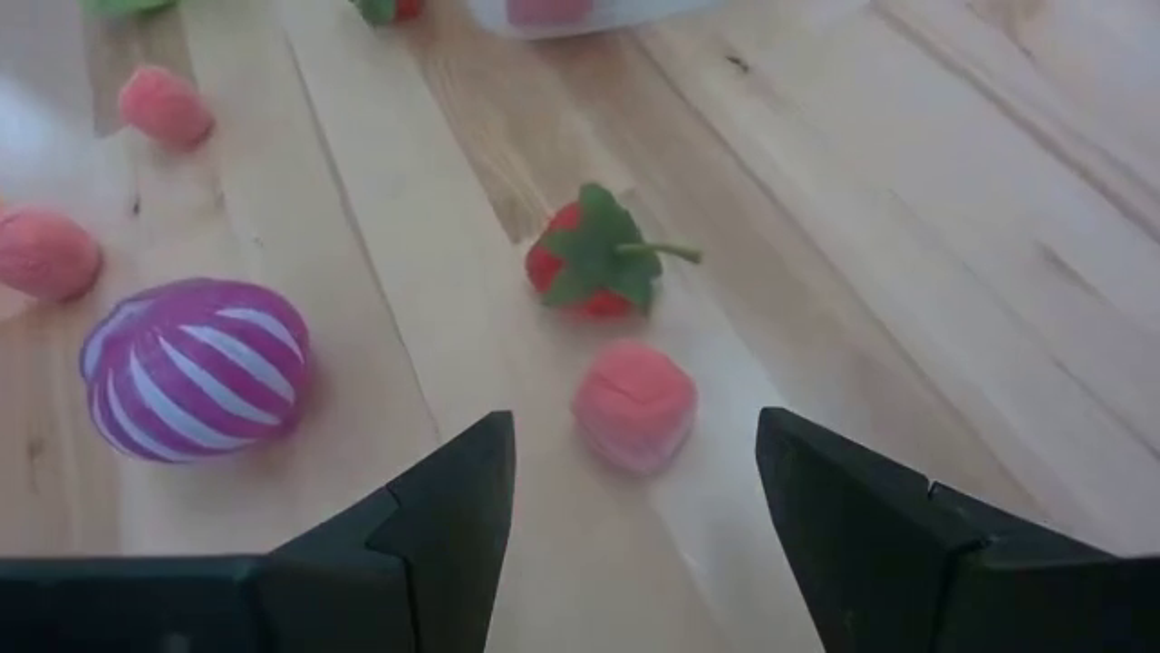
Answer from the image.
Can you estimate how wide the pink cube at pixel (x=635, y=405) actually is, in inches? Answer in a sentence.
Measured across, the pink cube at pixel (x=635, y=405) comes to 1.1 inches.

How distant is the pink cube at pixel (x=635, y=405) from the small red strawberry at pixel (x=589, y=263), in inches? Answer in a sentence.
distance from the small red strawberry at pixel (x=589, y=263) to the pink cube at pixel (x=635, y=405) is roughly 1.5 inches

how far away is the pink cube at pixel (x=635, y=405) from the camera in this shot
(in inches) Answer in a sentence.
Looking through the camera, the pink cube at pixel (x=635, y=405) is about 5.4 inches away.

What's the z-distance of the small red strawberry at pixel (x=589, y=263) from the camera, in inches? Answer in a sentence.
By my estimate, the small red strawberry at pixel (x=589, y=263) is 6.0 inches from the camera.

